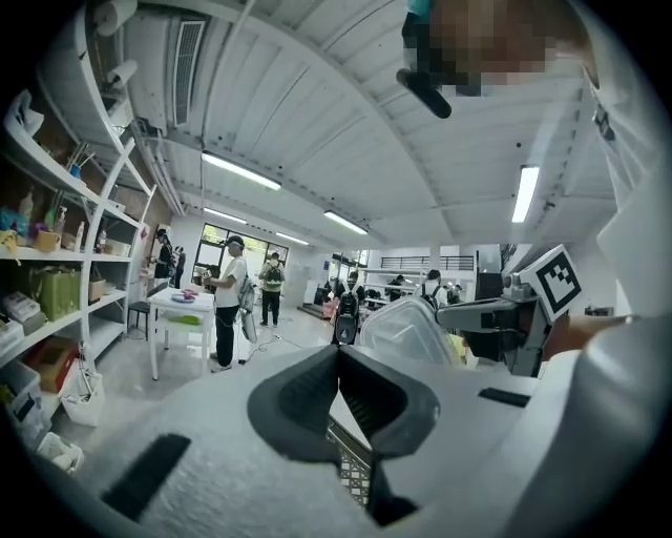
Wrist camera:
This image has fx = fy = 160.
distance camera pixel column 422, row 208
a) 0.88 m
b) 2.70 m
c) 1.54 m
b
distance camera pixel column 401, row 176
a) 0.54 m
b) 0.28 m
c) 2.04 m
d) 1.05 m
c
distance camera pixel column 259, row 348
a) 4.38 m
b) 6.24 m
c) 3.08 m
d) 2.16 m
d
